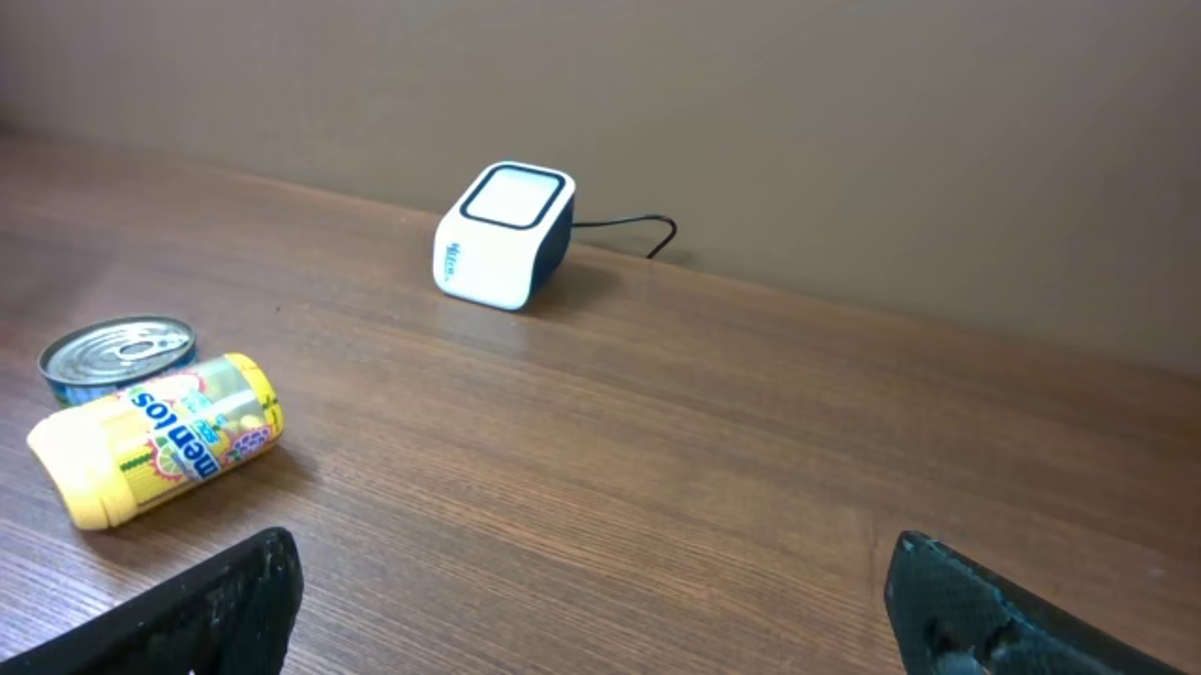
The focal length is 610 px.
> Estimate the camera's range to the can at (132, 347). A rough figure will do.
355 millimetres
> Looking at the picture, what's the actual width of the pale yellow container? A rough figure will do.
54 millimetres
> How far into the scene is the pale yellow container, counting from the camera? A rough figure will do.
269 millimetres
